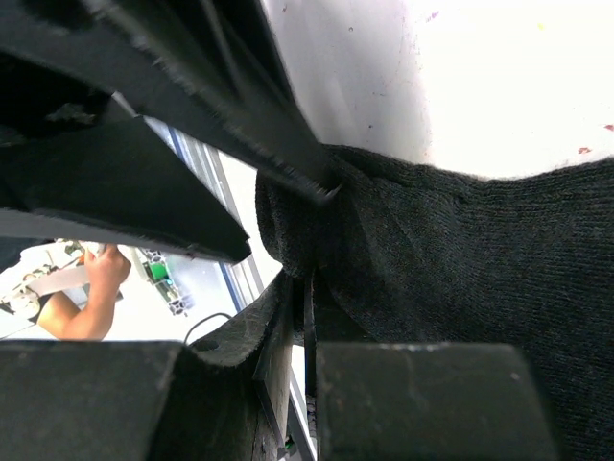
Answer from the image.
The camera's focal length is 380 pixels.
Query: Which is closer to where the photo was taken from, the point at <305, 91> or the point at <586, 371>?
Result: the point at <586, 371>
Query: Say the depth of the point at <98, 177>.
Result: 0.118 m
Query: Does the point at <485, 96> fall at a range of less than 0.2 m from the camera?
Result: yes
Query: Depth of the point at <361, 32> from the viewer?
Result: 0.110 m
Query: What's the depth of the point at <498, 302> in this frame?
Result: 0.096 m
Query: the camera and the point at <92, 189> more than 0.084 m apart?
Result: yes
Query: Let me check the distance from the point at <498, 302> to the point at <305, 91>.
Result: 0.099 m
